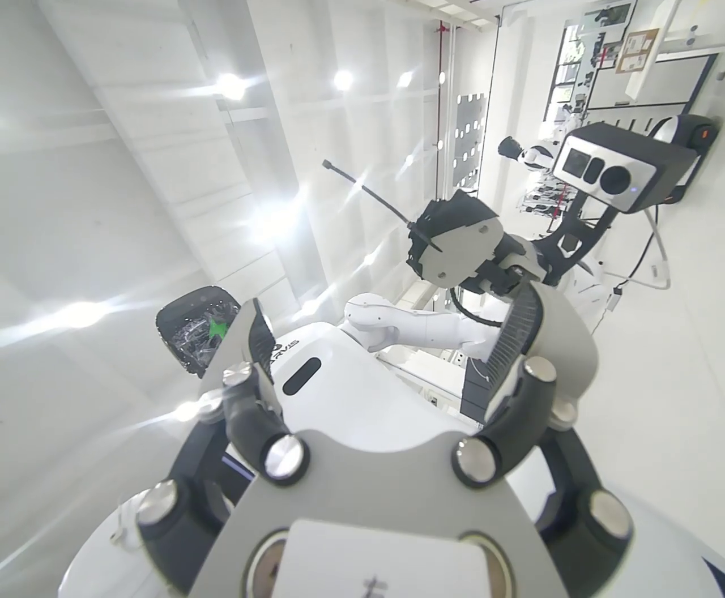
### Can you tell how far the spot at <414, 255> is from the camera?
0.167 m

### If you stretched a string from the spot at <153, 234> straight to the spot at <492, 277>, how long would it be?
5.332 m

### Of the spot at <153, 234> and the spot at <448, 328>, which has the smaller depth?
the spot at <448, 328>

### The spot at <414, 255> and the spot at <538, 381>: distance?
0.109 m

### Say how far the spot at <117, 213> is from the spot at <448, 328>.
5.145 m

### Who is nearer to the camera, the spot at <492, 277> or the spot at <241, 85>?
the spot at <492, 277>

### Okay, the spot at <538, 381> versus the spot at <117, 213>: which one's closer to the camera?
the spot at <538, 381>

